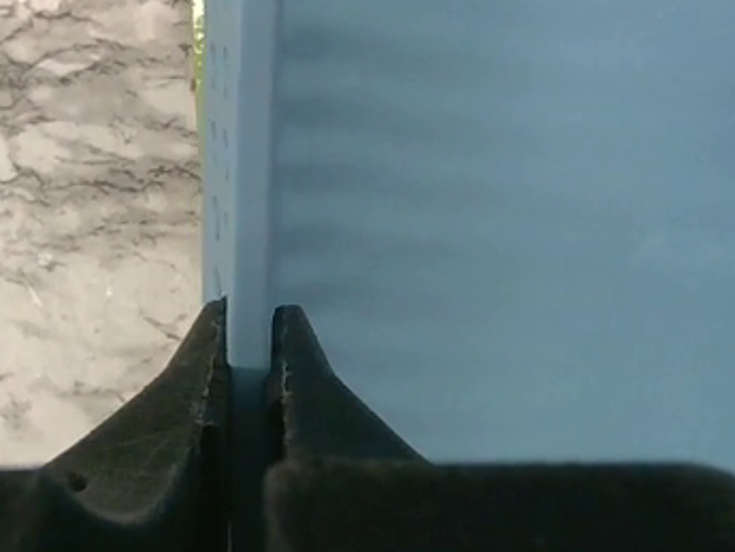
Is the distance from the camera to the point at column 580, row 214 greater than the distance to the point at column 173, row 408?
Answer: Yep.
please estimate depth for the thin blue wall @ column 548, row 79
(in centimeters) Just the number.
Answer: 23.4
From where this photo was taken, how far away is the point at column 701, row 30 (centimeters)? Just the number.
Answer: 24.3
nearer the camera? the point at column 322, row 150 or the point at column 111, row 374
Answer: point at column 322, row 150
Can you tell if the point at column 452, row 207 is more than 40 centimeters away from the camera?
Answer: Nope.
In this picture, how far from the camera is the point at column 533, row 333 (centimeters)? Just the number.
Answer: 25.4
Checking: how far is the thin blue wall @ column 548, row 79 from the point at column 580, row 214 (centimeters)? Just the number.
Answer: 4.1
